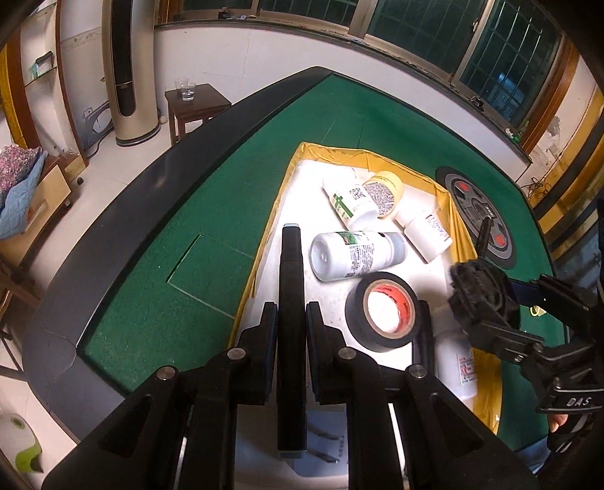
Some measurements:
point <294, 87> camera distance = 39 centimeters
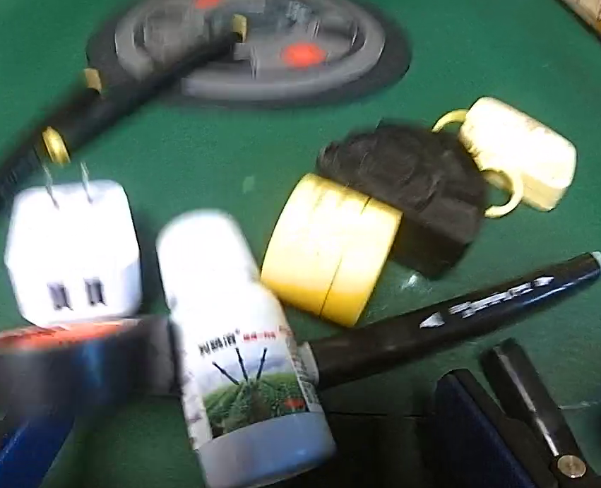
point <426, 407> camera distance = 13 centimeters
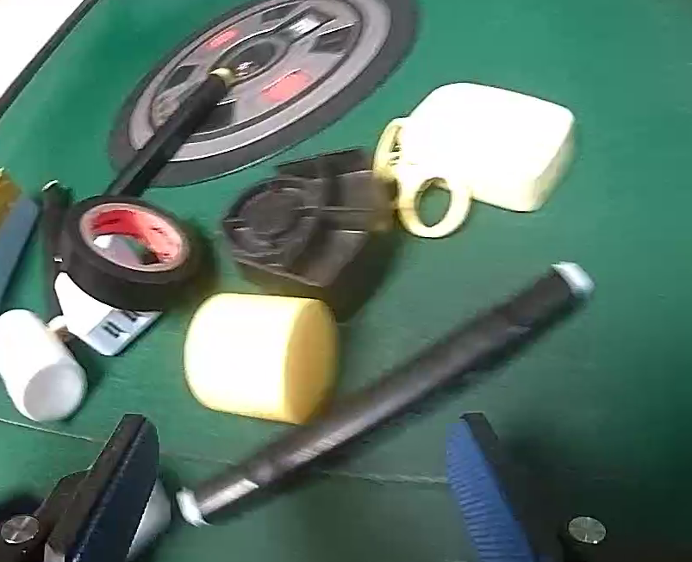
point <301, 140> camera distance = 26 centimeters
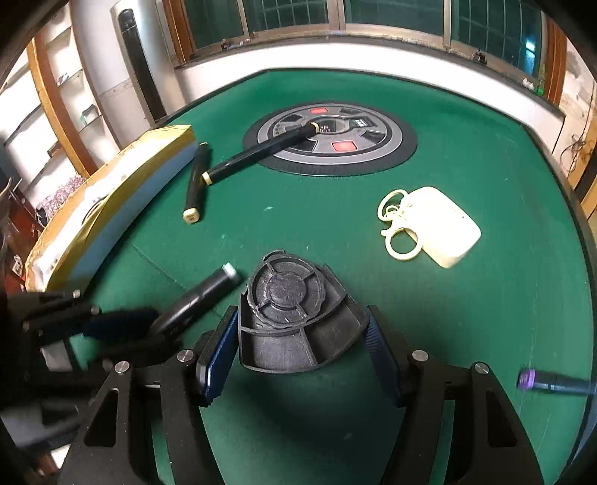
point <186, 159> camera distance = 25 centimeters
